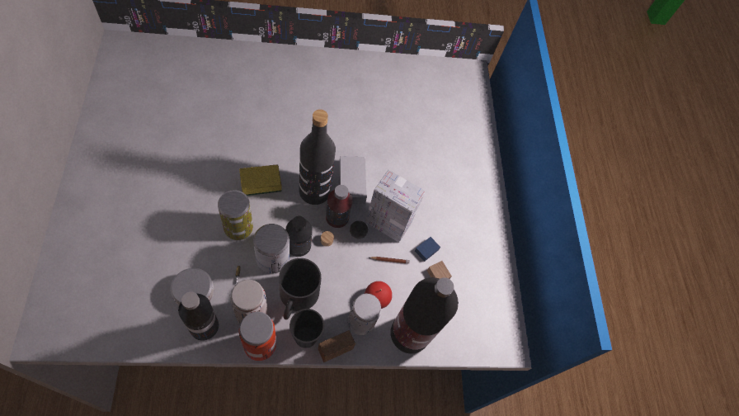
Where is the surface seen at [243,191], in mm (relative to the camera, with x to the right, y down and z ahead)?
(-293, -39, 1273)

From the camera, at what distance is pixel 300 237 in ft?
3.82

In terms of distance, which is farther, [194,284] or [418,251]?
[418,251]

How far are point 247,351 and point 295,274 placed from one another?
0.21 meters

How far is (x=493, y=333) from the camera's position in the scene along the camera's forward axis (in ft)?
3.99

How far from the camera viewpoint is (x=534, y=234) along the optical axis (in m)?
1.32

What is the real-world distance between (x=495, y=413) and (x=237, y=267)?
107.4 centimetres

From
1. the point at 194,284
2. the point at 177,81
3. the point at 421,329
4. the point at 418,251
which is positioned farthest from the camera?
the point at 177,81

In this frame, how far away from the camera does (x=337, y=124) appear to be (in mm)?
1425

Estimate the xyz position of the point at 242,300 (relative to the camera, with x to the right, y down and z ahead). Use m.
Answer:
(-0.244, 0.177, 1.051)

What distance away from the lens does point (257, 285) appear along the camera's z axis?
106.8 centimetres

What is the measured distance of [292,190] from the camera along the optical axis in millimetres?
1319

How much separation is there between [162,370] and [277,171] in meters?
0.86

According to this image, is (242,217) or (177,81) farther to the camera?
(177,81)

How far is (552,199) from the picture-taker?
48.33 inches

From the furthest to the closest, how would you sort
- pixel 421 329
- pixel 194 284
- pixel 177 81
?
pixel 177 81
pixel 194 284
pixel 421 329

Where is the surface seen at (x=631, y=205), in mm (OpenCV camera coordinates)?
(1081, -9, 2253)

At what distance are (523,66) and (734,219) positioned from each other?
147.3 cm

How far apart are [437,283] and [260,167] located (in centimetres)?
58.1

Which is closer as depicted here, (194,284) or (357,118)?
(194,284)

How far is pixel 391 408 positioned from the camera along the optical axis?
1767 millimetres

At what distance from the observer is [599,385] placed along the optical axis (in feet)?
6.20

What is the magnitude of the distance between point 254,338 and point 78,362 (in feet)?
1.25
